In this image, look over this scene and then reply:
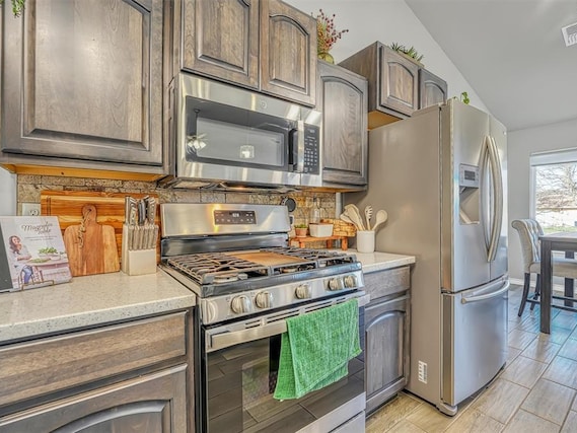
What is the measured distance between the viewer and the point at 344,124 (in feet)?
6.45

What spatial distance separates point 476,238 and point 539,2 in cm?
264

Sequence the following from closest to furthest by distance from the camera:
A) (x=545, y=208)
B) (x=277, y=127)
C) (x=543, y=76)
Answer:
(x=277, y=127) → (x=543, y=76) → (x=545, y=208)

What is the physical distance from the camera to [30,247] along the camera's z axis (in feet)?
3.54

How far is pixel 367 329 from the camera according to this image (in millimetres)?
1599

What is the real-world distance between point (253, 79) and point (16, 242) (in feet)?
3.95

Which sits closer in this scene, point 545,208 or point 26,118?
point 26,118

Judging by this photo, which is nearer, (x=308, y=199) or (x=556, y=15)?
(x=308, y=199)

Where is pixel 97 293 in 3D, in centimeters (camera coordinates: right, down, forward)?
(-65, 26, 99)

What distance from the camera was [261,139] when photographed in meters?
1.49

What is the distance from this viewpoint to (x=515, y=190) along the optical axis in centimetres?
449

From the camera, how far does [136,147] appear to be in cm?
122

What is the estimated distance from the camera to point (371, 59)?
2093 mm

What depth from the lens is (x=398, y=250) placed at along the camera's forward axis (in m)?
1.96

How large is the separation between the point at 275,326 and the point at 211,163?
751 millimetres

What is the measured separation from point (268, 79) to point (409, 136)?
3.18ft

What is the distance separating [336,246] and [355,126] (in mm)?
905

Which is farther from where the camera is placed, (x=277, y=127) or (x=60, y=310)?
(x=277, y=127)

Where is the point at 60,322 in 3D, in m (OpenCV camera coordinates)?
(-0.61, 0.29, 0.77)

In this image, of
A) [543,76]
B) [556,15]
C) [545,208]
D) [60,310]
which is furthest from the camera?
[545,208]

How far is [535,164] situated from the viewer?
14.2 ft

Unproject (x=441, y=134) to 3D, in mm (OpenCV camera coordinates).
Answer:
(891, -479, 1708)

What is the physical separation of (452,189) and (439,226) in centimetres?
23
